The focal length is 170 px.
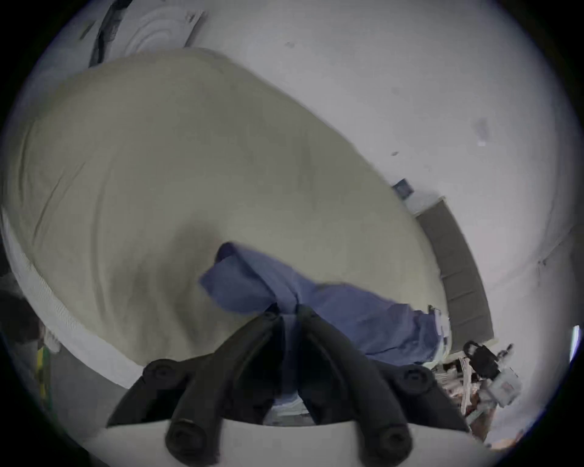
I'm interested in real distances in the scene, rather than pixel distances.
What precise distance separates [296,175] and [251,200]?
0.143m

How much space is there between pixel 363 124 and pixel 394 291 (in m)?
0.963

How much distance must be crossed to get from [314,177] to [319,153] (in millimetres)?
164

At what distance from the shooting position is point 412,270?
0.593 m

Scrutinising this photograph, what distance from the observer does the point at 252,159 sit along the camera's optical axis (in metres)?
0.284

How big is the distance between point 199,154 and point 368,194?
60.2 cm

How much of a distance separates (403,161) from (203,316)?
134.9 cm

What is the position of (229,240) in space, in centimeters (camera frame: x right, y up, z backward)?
(-7.6, -0.7, -19.7)

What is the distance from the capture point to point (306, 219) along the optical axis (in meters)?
0.301

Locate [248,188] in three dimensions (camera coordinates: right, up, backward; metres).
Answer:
(-0.066, 0.068, -0.250)

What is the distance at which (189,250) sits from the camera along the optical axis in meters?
0.162

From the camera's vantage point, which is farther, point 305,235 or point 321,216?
point 321,216

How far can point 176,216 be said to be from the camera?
6.54 inches

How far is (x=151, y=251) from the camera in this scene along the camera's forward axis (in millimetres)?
135

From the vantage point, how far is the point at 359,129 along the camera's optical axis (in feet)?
2.938

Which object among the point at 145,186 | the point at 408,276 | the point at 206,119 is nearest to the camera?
the point at 145,186

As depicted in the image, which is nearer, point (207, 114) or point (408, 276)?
point (207, 114)

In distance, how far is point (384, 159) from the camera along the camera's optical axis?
3.322ft

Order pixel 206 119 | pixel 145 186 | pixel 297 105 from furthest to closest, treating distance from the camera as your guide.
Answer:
1. pixel 297 105
2. pixel 206 119
3. pixel 145 186

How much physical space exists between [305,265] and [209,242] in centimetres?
14.0

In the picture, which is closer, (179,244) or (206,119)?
(179,244)

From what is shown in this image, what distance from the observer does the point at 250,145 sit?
11.80 inches

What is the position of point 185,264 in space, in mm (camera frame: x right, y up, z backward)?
(-109, -32, -154)
